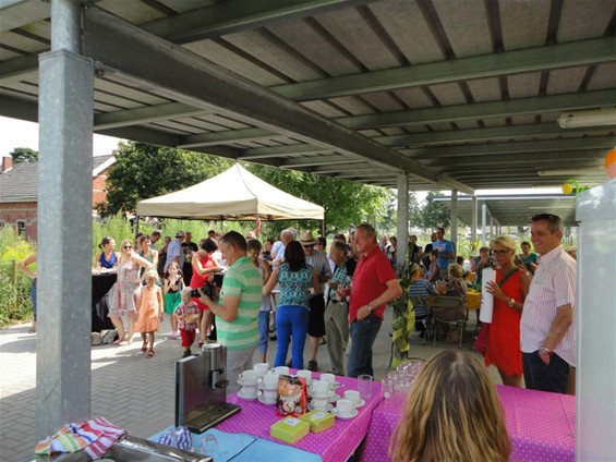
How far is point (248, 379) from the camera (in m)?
2.641
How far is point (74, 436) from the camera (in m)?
1.711
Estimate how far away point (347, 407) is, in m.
2.336
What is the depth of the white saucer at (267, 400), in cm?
252.8
